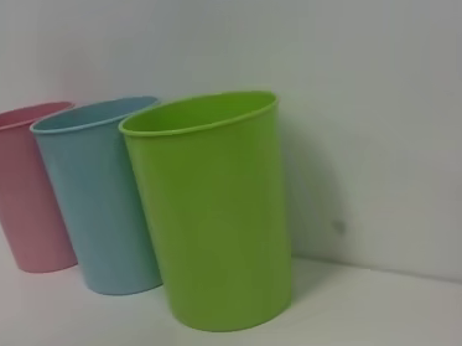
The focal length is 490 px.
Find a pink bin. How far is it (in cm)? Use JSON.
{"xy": [11, 164], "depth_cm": 65.7}
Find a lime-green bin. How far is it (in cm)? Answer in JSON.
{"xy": [211, 189], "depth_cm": 44.8}
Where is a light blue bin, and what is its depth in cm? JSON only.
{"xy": [92, 175], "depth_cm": 56.2}
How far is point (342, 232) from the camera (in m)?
0.585
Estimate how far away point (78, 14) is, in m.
0.686
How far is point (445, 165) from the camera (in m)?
0.480
